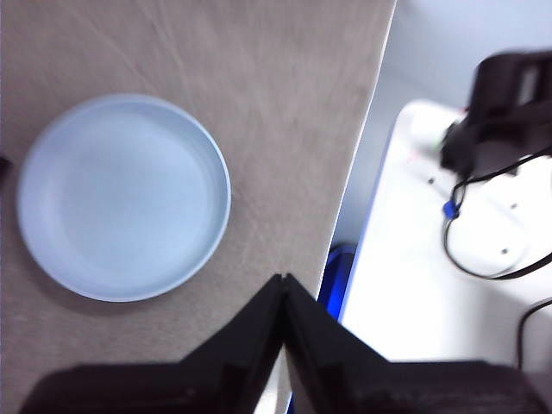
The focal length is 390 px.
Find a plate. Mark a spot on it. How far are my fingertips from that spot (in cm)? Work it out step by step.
Where the fingertips would meet: pixel (285, 301), depth ~ 12.3 cm
Plate: pixel (123, 190), depth ~ 40.4 cm
Forward = object depth - fingertip depth = 40.4 - 12.3 = 28.1 cm
Right of the fingertips ~ -16.4 cm
Down from the fingertips ~ -4.7 cm
Distance = sqrt(forward**2 + right**2 + down**2) = sqrt(28.1**2 + (-16.4)**2 + (-4.7)**2) = 32.9 cm
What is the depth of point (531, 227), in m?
0.42
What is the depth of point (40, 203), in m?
0.39
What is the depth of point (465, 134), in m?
0.34
